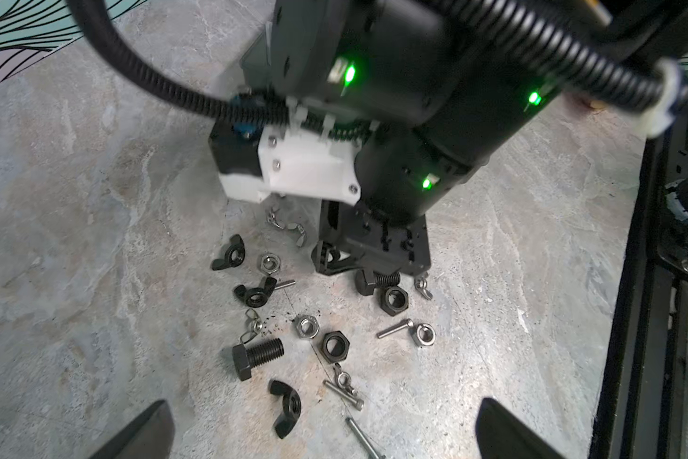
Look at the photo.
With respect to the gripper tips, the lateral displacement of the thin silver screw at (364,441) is 3.1 centimetres to the right.
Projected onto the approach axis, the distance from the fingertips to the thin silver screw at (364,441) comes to 9.2 centimetres.
